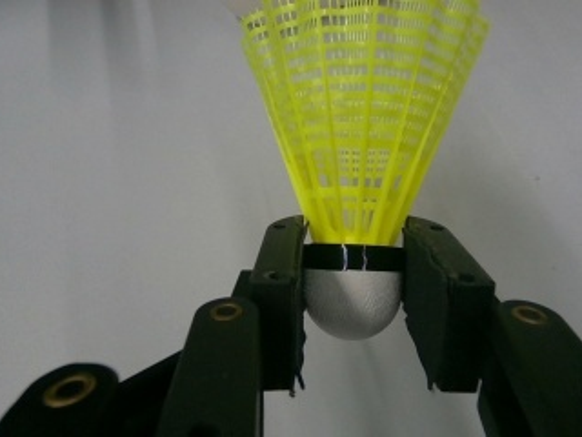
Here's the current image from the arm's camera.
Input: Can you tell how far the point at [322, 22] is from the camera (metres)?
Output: Approx. 0.070 m
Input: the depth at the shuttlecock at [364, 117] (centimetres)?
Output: Approx. 7.3 cm
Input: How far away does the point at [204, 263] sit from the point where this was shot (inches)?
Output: Approx. 6.6 in
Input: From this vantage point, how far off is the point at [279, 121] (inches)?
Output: Approx. 3.3 in
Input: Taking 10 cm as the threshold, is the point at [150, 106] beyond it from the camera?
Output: Yes
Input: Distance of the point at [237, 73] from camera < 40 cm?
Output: Yes
